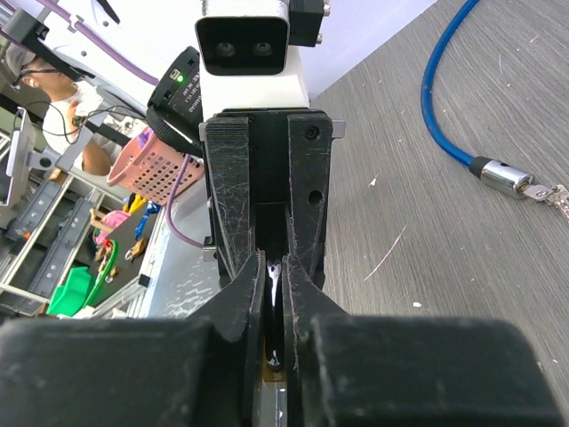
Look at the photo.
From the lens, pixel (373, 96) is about fifty-eight centimetres away.
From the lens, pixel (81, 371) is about three centimetres away.
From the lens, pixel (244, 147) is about seventeen centimetres away.
